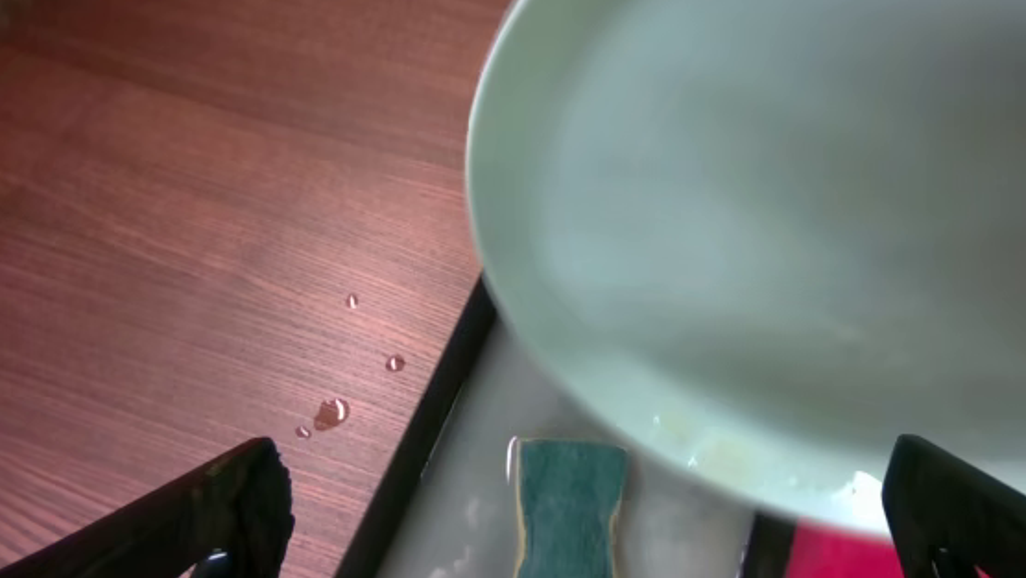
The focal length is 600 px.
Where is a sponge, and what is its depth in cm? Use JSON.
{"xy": [572, 471], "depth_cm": 29.2}
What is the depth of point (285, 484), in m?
0.094
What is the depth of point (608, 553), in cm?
29.6
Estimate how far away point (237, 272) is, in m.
0.358
